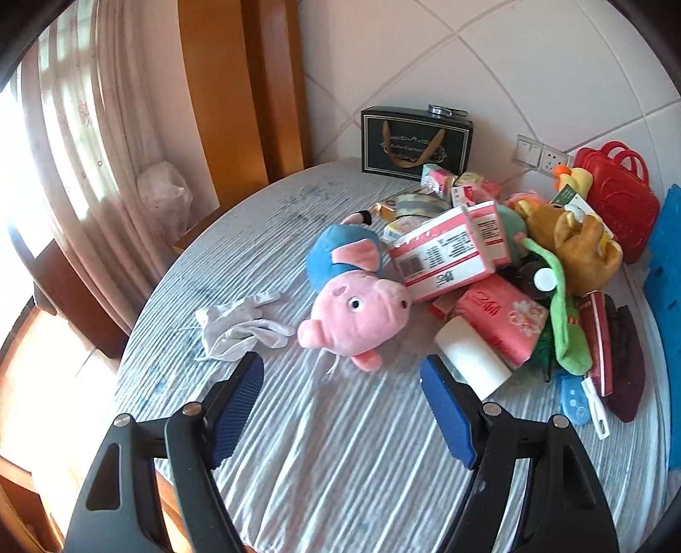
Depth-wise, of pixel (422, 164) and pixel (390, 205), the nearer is pixel (390, 205).
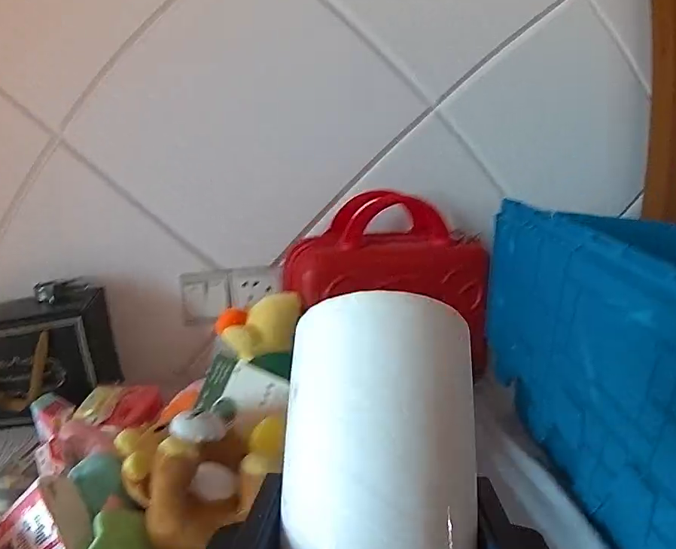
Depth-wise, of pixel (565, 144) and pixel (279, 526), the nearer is pixel (279, 526).
